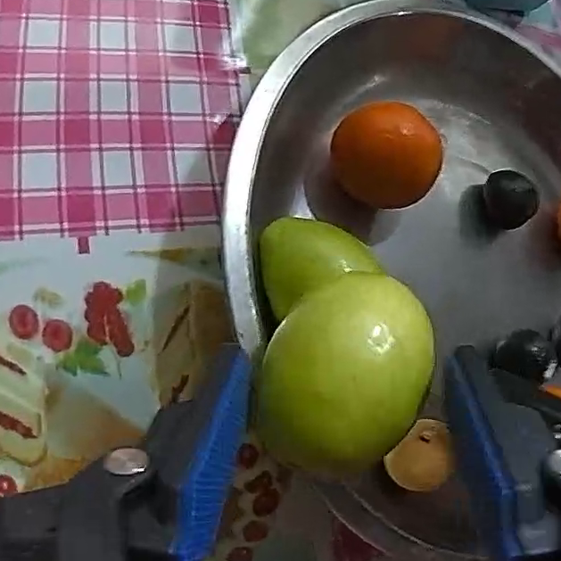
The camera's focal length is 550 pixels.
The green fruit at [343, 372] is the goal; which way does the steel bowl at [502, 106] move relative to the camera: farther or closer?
closer

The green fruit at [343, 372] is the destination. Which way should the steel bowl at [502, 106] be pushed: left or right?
left

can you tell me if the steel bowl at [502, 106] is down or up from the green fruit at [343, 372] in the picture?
up

